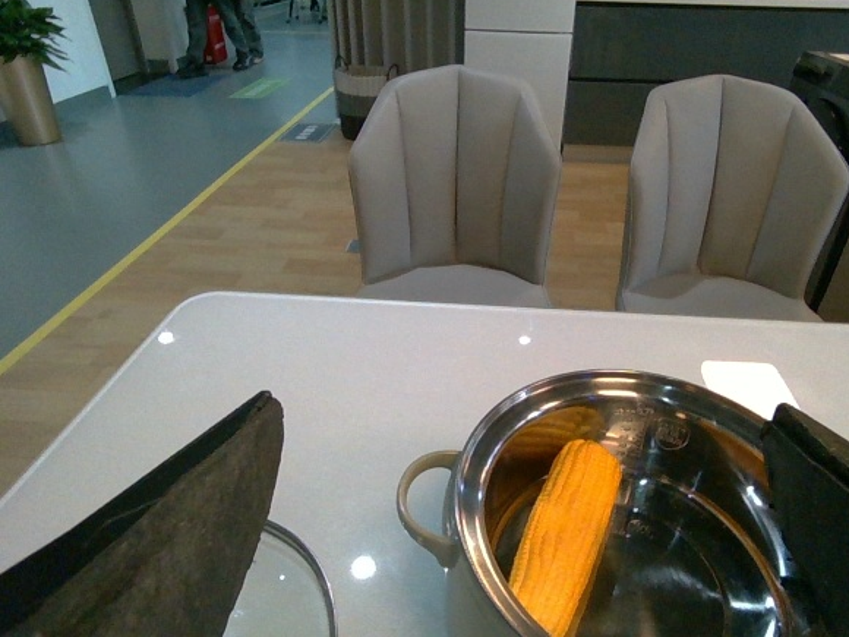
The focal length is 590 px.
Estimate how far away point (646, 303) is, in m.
1.37
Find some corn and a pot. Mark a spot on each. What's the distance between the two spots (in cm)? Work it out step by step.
Corn: at (571, 519), depth ~ 38.7 cm
Pot: at (694, 563), depth ~ 41.4 cm
Offset in the image plane ~ 10.2 cm
Depth offset = 41.4 - 38.7 = 2.7 cm
Distance = sqrt(offset in the image plane**2 + depth offset**2) = sqrt(10.2**2 + 2.7**2) = 10.6 cm
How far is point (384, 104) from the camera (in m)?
1.33
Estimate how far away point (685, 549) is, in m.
0.42
